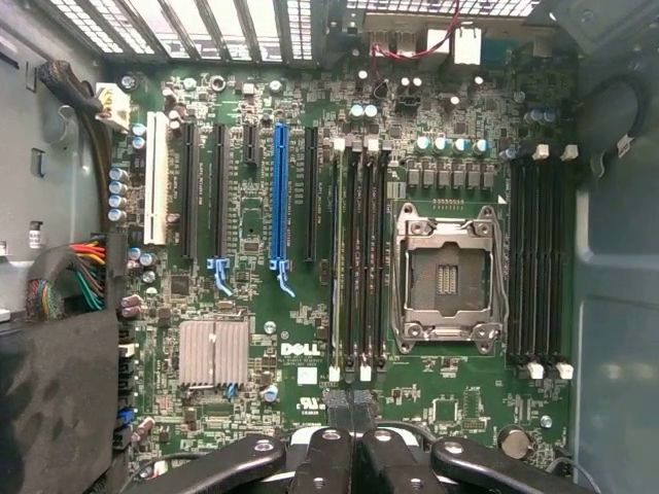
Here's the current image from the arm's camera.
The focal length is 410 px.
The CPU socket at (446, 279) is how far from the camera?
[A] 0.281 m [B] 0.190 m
A
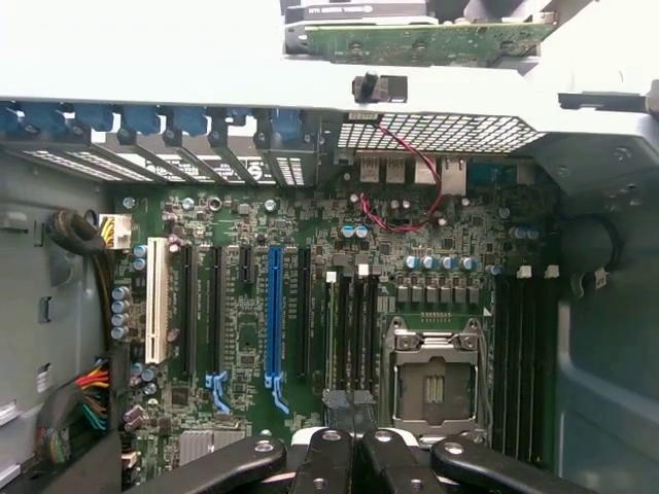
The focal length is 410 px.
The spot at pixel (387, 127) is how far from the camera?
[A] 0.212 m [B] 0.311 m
A
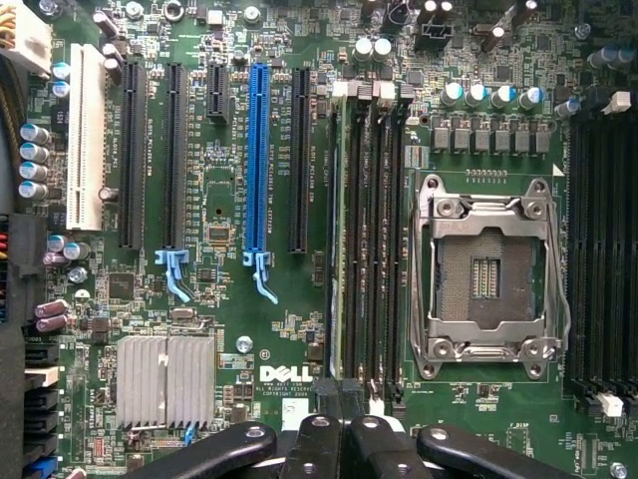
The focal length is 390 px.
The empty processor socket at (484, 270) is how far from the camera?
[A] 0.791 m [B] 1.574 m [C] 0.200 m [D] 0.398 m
C
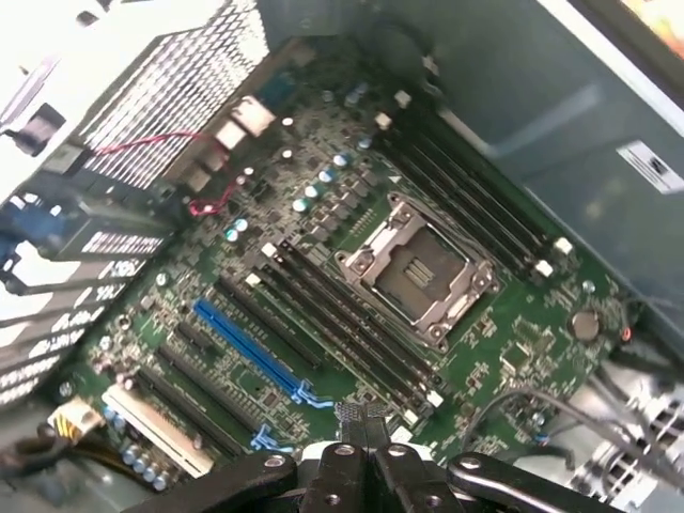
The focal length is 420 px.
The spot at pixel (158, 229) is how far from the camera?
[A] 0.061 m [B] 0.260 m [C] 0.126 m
B
